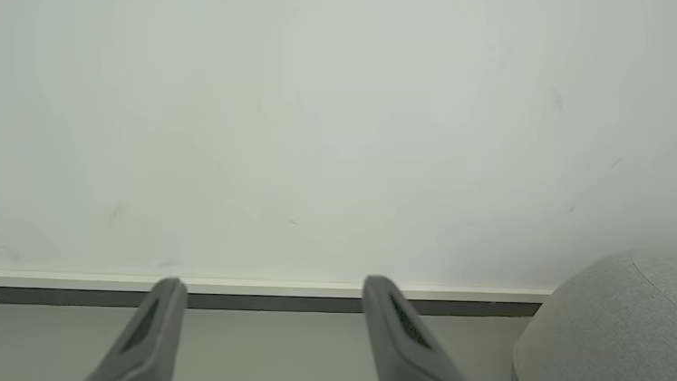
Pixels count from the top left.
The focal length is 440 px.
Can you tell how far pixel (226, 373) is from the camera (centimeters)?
66.3

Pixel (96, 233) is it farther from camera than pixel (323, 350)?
no

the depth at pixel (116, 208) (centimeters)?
64.0

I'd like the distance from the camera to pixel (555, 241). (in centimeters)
86.7

